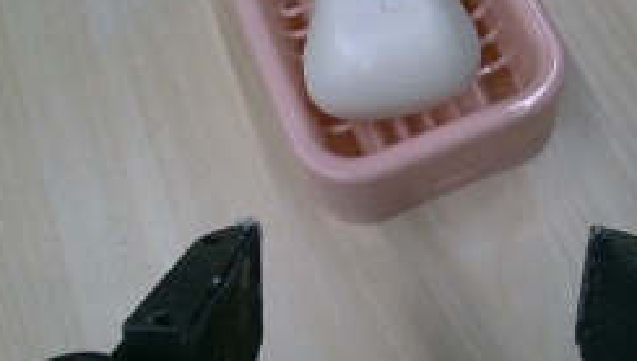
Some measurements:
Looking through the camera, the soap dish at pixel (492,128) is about 15.6cm away.
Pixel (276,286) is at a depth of 18.5cm.
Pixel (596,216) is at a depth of 17.1cm.
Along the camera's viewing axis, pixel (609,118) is 18.1cm out.
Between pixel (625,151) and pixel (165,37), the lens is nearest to pixel (625,151).
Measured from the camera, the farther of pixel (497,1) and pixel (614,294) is pixel (497,1).
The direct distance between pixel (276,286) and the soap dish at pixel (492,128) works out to 8.5cm.
